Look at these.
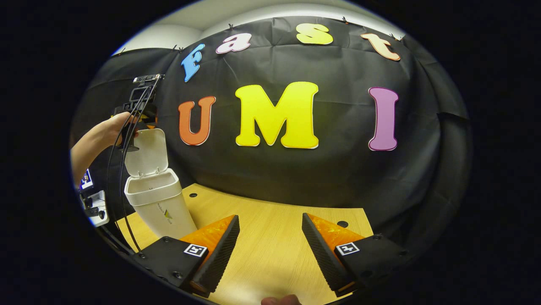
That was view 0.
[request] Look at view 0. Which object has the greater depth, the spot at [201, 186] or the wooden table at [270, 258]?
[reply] spot at [201, 186]
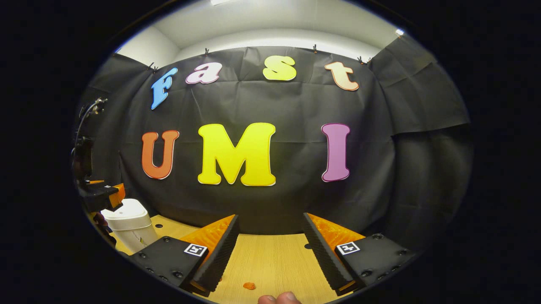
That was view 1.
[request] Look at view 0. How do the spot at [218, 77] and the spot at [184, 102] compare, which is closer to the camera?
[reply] spot at [218, 77]
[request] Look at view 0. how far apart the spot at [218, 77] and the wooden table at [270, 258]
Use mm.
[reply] 929
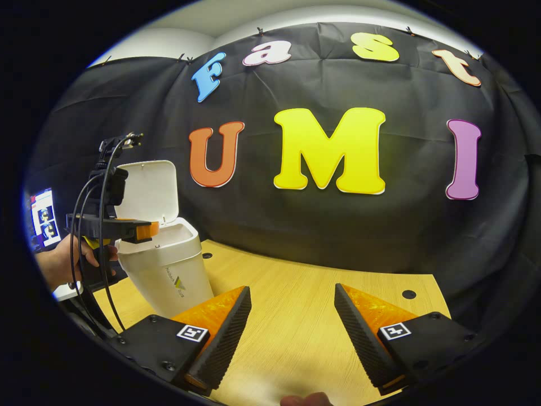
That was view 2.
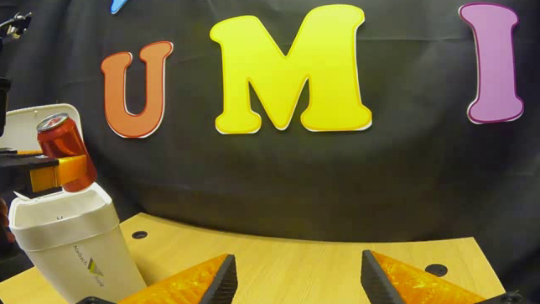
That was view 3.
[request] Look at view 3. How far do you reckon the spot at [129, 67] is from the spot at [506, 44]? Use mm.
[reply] 970
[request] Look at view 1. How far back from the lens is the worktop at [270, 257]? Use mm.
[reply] 414
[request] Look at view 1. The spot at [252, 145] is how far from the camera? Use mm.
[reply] 560
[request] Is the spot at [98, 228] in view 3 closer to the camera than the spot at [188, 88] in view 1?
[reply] yes
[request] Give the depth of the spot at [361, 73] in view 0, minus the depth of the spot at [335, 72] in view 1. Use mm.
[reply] -256
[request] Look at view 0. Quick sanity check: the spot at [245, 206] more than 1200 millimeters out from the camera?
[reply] no
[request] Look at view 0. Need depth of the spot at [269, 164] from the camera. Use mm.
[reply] 583
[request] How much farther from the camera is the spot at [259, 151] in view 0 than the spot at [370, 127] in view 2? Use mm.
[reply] 149
